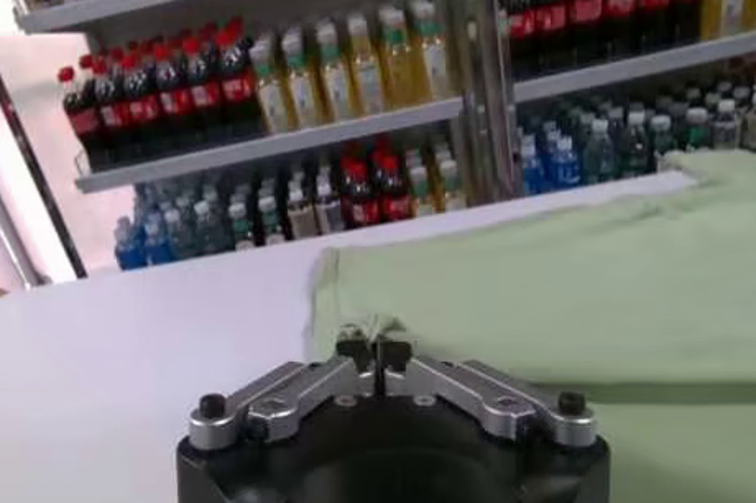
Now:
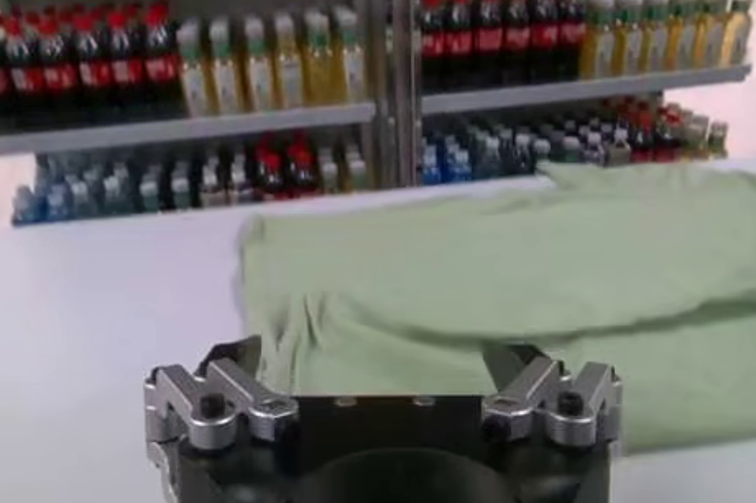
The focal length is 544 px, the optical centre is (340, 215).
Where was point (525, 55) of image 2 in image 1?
[631, 20]
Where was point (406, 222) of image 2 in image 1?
[503, 246]
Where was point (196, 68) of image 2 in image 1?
[272, 83]
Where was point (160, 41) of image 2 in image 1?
[234, 61]
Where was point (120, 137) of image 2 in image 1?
[207, 161]
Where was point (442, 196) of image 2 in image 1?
[541, 211]
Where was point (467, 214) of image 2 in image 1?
[578, 230]
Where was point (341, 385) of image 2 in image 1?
hidden
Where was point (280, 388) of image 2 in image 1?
hidden
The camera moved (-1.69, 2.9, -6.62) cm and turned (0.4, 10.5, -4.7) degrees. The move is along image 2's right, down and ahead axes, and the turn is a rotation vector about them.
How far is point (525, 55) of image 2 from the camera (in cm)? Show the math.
In image 1: (631, 20)
Lens distortion: small
Without the rotation = (631, 20) rotated by (-0.4, -10.5, 4.7) degrees = (526, 58)
Disparity in y = 58 − 55 = 3 px, too small to triangulate
Depth by eye ≈ 129.3 cm
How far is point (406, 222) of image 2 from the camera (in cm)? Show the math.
In image 1: (503, 246)
Lens distortion: small
Without the rotation = (503, 246) rotated by (-0.4, -10.5, 4.7) degrees = (396, 257)
Disparity in y = 257 − 222 = 35 px
Pixels from centre = 257 − 215 = 42 px
Depth = (focal length × move down − pixels from centre × move ahead) ÷ disparity = (544 × 2.9 − 42 × (-6.62)) ÷ 35 = (1577.6 − (-278.04)) ÷ 35 = 1855.64 ÷ 35 = 53.0 cm
